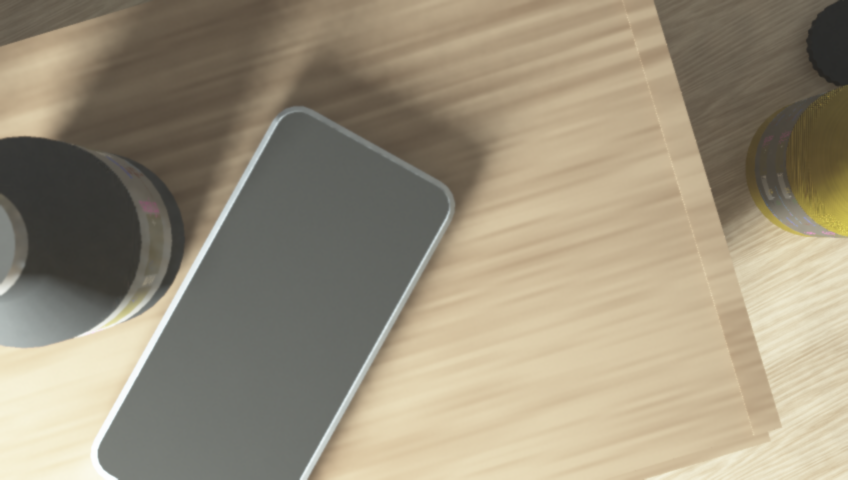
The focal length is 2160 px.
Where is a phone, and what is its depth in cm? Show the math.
Position in the image: (278, 311)
Edge pixels: (184, 280), (362, 379)
Apparent size = √((362 - 184)² + (379 - 280)²) = 204 px
Real size ≈ 7.0 cm
Distance = focal length × real size / apparent size = 2160 × 7.0 / 204 = 74.1 cm
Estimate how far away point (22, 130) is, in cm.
74.8
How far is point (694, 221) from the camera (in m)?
0.748
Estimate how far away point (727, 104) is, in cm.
138.3
